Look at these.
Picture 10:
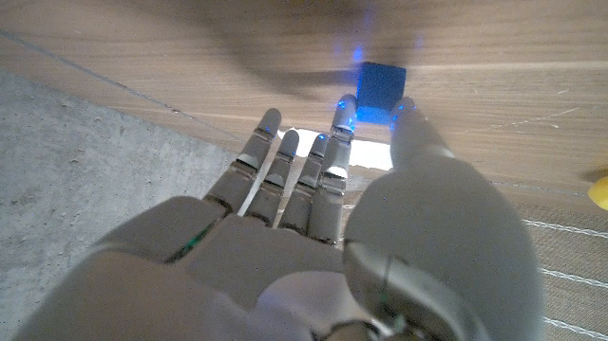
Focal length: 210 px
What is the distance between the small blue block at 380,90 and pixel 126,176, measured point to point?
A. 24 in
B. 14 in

A

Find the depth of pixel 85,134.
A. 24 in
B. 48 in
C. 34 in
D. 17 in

D

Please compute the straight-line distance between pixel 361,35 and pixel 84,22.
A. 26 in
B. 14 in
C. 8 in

C

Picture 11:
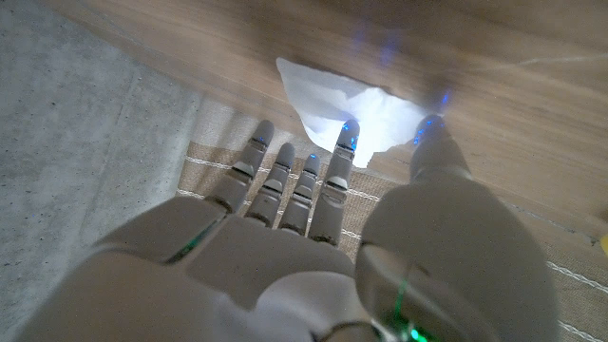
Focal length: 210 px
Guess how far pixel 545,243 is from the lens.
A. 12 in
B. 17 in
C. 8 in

B

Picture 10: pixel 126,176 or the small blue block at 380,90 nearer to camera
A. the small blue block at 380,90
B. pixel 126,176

A

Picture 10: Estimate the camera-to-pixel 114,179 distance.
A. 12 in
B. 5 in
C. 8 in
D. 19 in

D

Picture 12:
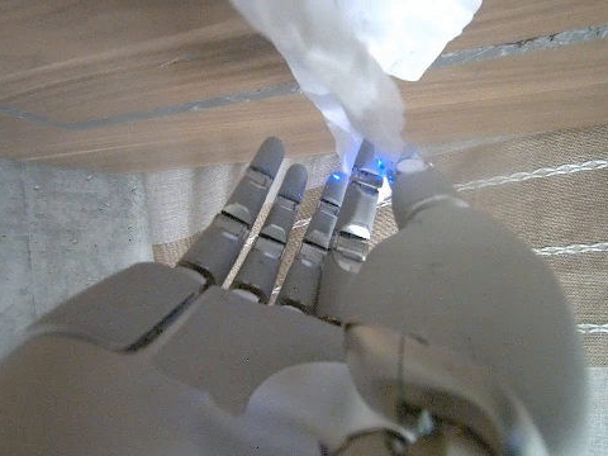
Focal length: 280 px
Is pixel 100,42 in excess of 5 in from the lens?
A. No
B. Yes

B

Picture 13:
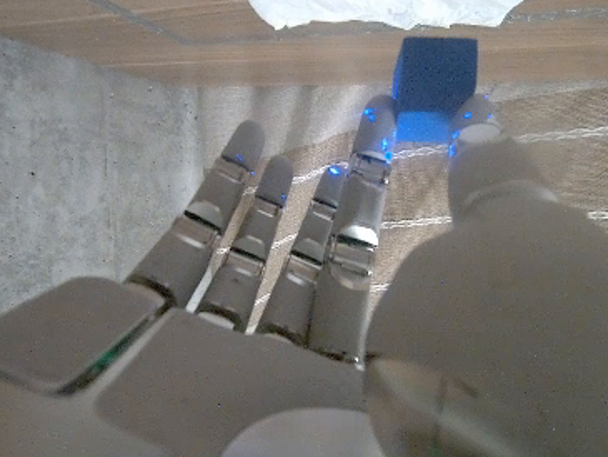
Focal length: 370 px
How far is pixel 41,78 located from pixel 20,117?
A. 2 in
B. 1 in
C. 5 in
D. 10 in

A

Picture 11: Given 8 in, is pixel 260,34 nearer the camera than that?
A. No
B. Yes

B

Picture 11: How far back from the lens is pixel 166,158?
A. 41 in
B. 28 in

B

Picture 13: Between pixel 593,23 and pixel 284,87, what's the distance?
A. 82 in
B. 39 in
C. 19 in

C

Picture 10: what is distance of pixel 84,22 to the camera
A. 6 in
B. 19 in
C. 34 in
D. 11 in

A

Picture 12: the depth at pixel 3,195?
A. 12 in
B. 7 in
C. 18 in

C

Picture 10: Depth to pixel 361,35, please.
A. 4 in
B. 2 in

A

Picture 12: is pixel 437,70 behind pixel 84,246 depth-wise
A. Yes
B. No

B

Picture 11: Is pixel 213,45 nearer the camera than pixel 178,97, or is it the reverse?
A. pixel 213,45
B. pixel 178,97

A

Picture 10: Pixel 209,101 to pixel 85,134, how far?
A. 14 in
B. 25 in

A

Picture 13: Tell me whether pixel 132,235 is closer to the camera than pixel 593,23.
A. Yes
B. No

B

